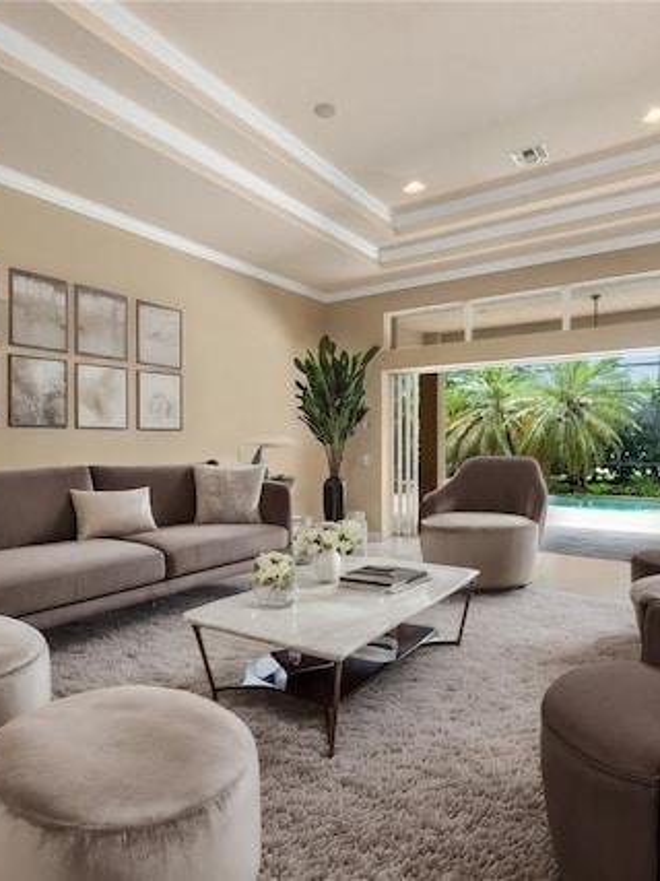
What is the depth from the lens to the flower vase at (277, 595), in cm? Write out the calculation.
Edges: (252, 597), (297, 595)
True size parallel to the image plane ≈ 19.4 cm
Size in pixels = √((297 - 252)² + (597 - 595)²) = 45 px
Focal length ≈ 600 px
Depth = focal length × true size / size in pixels = 600 × 19.4 / 45 = 258.7 cm
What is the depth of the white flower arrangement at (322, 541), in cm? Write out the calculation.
Edges: (292, 542), (362, 534)
True size parallel to the image plane ≈ 34.9 cm
Size in pixels = √((362 - 292)² + (542 - 534)²) = 70 px
Depth = focal length × true size / size in pixels = 600 × 34.9 / 70 = 299.1 cm
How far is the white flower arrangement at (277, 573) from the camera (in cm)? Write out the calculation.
Edges: (252, 570), (296, 570)
True size parallel to the image plane ≈ 18.8 cm
Size in pixels = 296 - 252 = 44 px
Depth = focal length × true size / size in pixels = 600 × 18.8 / 44 = 256.4 cm
